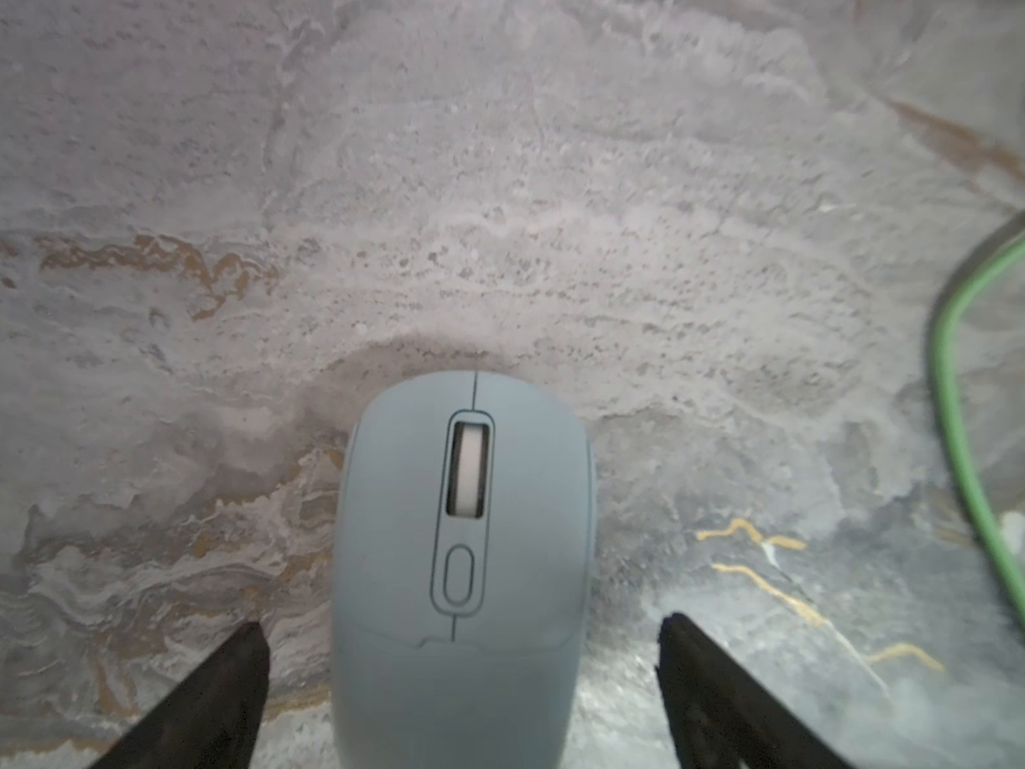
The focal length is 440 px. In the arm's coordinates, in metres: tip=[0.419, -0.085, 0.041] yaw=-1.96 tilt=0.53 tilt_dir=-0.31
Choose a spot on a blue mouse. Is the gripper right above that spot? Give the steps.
Blue mouse: pixel (463, 562)
Going straight down, the gripper lands at: (468, 595)
Error right in the image: about 0.000 m
Error up in the image: about 0.018 m
Image right, in the arm's axes = (cos(yaw), sin(yaw)) = (cos(-1.96), sin(-1.96)) = (-0.379, -0.925)
Image up, in the arm's axes = (-sin(yaw), cos(yaw)) = (0.925, -0.379)
Move = error right * image right + error up * image up = 0.000 * (-0.379, -0.925) + 0.018 * (0.925, -0.379) = (0.017, -0.007) m
New position = tip + move = (0.419, -0.085) + (0.017, -0.007) = (0.436, -0.092) m
Distance to move = sqrt(0.017^2 + (-0.007)^2) = 0.018 m
Lined up (within 0.02 m)? 0.018 < 0.02, so yes
